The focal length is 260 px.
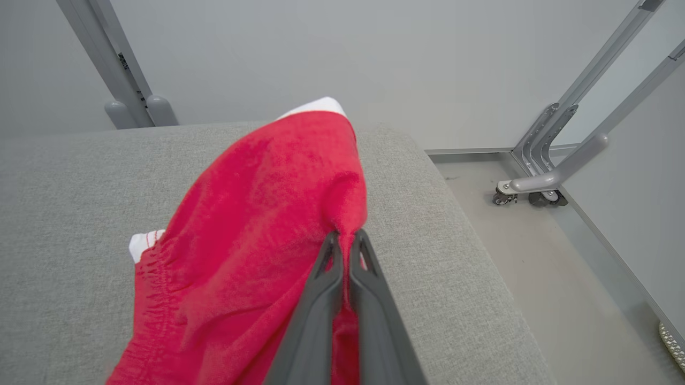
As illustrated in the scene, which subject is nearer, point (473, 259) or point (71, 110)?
point (473, 259)

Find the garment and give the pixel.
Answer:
(257, 224)

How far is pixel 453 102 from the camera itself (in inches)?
25.45

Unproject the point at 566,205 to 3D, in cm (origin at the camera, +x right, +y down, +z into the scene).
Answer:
(68.5, -2.4, 79.3)

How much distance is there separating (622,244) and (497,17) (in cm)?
59.0

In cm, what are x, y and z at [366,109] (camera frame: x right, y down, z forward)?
(5.5, -24.1, 61.6)

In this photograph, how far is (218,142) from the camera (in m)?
0.271

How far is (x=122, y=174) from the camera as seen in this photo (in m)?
0.228

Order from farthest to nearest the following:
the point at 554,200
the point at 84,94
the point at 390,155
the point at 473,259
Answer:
the point at 554,200, the point at 84,94, the point at 390,155, the point at 473,259

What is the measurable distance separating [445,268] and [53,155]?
36.9 centimetres

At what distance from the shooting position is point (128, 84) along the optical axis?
46.1cm

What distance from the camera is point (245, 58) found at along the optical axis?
0.473 meters

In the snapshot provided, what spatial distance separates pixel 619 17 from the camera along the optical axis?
1.746 ft

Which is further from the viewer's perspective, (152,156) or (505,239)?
(505,239)

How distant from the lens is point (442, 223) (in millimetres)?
251

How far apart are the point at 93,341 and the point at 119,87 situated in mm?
502

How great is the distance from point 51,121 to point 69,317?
21.49 inches

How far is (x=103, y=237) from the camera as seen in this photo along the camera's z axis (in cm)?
18.8
